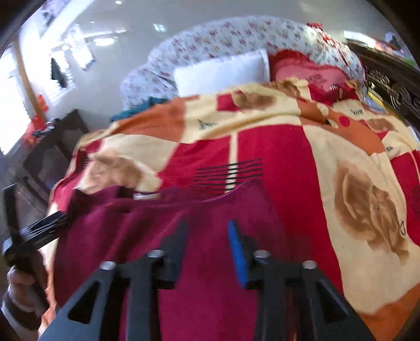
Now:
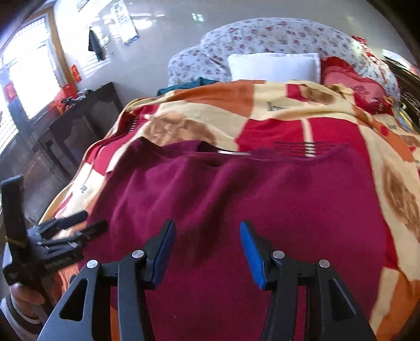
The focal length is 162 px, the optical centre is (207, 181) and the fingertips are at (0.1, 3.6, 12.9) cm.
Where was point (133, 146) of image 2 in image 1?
[72, 196]
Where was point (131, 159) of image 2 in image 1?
[71, 210]
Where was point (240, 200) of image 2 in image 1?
[139, 248]
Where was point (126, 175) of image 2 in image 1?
[71, 224]
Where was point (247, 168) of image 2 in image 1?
[144, 218]
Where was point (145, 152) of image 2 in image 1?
[80, 202]
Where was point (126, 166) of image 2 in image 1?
[69, 217]
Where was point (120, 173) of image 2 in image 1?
[66, 222]
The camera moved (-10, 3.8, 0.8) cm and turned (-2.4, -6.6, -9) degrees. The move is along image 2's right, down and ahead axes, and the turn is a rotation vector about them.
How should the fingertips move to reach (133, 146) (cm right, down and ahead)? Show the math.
In image 1: (72, 196)
Lens distortion: too large to triangulate
Estimated depth ≈ 23.0 cm
Right of the camera ≈ -11.5 cm
Down from the camera ≈ -5.5 cm
Offset = (right, down, depth) − fingertips = (-11.5, -5.5, 23.0) − (0.1, 3.6, 12.9) = (-11.6, -9.1, 10.1) cm
Between the fingers? no
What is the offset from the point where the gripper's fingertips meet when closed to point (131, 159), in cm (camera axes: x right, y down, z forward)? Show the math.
In image 1: (71, 210)
Lens distortion: too large to triangulate
Estimated depth ≈ 22.8 cm
Right of the camera ≈ -11.7 cm
Down from the camera ≈ -3.3 cm
Offset = (right, down, depth) − fingertips = (-11.7, -3.3, 22.8) − (0.1, 3.6, 12.9) = (-11.8, -6.9, 9.9) cm
Between the fingers? no
